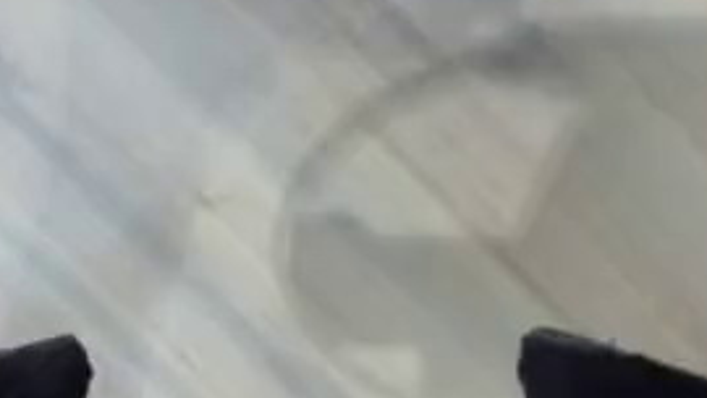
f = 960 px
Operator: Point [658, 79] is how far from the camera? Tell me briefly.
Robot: Point [658, 79] sits 40cm from the camera.
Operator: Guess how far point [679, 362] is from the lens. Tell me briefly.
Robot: The camera is separated from point [679, 362] by 42cm.
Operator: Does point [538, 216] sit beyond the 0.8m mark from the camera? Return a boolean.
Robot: false
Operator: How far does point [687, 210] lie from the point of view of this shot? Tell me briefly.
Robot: The distance from the camera to point [687, 210] is 40cm.
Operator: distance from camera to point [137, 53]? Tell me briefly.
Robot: The camera is separated from point [137, 53] by 42cm.
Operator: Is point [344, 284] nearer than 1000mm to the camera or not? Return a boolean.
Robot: true
